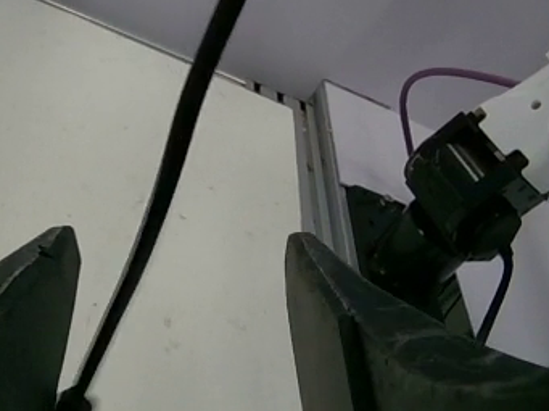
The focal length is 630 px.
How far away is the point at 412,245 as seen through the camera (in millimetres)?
519

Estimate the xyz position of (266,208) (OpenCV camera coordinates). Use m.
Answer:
(-0.008, 0.002, 0.542)

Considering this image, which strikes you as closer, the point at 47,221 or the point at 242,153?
the point at 47,221

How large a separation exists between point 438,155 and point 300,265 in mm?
376

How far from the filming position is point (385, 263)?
0.539m

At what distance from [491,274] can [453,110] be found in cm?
24.2

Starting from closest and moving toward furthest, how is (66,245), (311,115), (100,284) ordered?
(66,245)
(100,284)
(311,115)

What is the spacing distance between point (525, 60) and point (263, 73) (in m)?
0.300

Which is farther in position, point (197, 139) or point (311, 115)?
point (311, 115)

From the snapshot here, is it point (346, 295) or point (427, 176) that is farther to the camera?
point (427, 176)

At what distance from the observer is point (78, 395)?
1.090ft

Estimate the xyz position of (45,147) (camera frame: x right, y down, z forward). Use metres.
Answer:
(-0.172, -0.043, 0.458)

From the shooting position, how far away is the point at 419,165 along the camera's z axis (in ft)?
1.602

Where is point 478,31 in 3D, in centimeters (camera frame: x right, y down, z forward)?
(22.6, -19.5, 72.4)

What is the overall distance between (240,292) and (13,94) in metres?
0.237

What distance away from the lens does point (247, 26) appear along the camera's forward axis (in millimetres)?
700

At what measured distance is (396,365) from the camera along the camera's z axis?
7.4cm

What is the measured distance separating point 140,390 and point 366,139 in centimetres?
43.5

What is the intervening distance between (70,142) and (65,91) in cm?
6.6

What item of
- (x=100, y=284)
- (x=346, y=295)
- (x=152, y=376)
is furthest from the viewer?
(x=100, y=284)

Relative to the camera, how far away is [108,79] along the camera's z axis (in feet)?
1.832

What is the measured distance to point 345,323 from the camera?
9.1cm

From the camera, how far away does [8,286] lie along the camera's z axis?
101mm
